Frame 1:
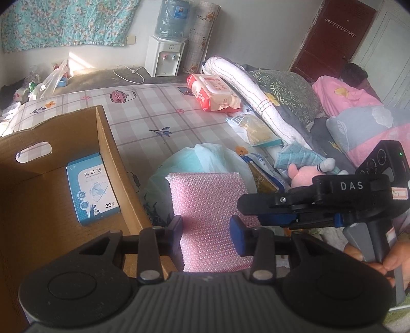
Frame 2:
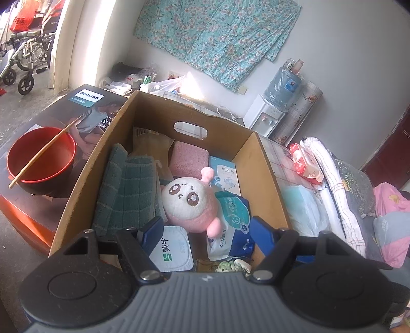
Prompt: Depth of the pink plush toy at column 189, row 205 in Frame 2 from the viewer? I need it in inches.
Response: I'd estimate 10.5 in.

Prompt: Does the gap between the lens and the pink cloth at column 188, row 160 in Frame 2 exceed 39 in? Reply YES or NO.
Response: NO.

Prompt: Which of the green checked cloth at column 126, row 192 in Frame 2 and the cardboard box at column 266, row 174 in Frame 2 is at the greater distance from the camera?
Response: Looks like the cardboard box.

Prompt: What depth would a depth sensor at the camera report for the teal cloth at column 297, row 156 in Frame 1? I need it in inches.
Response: 15.5 in.

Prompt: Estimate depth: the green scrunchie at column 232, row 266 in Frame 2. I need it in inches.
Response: Depth: 10.4 in.

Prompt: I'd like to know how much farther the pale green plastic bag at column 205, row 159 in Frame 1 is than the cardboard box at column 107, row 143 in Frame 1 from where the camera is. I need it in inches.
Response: Depth difference is 2.0 in.

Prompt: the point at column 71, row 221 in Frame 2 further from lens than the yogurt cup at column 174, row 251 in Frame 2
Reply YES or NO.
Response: NO.

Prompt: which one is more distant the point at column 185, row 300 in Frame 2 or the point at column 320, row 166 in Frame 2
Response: The point at column 320, row 166 in Frame 2 lies farther out.

